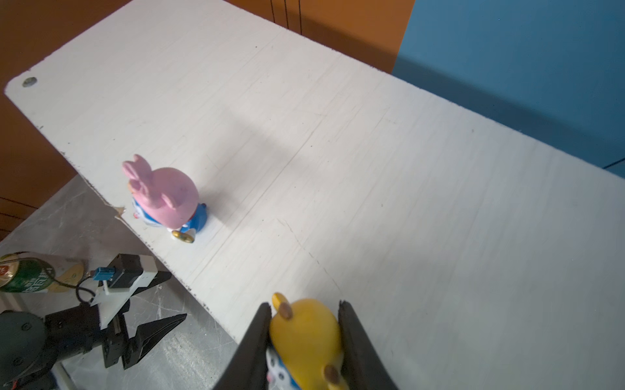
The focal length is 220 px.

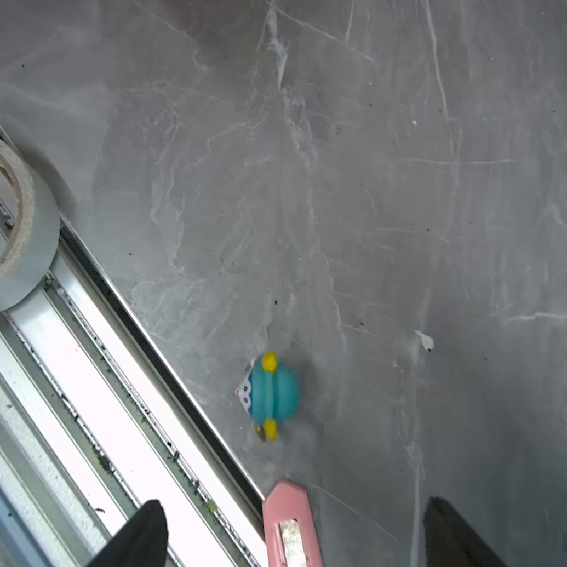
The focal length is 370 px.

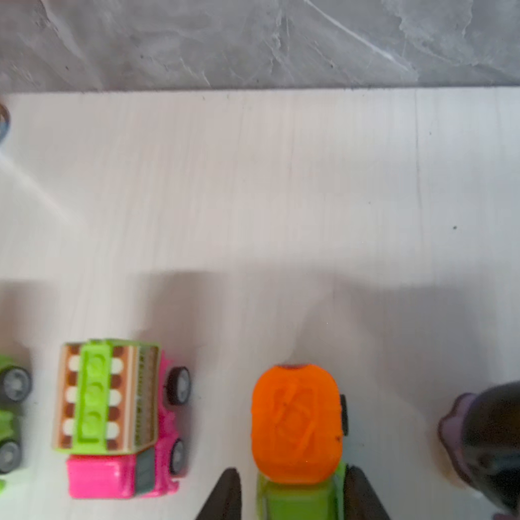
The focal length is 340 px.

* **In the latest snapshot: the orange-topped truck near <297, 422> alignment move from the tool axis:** 0.001 m right; 0.019 m up
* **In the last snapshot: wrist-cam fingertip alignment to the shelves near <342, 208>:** 0.020 m right; 0.054 m up
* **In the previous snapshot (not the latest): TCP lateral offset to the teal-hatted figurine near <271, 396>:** 0.011 m left
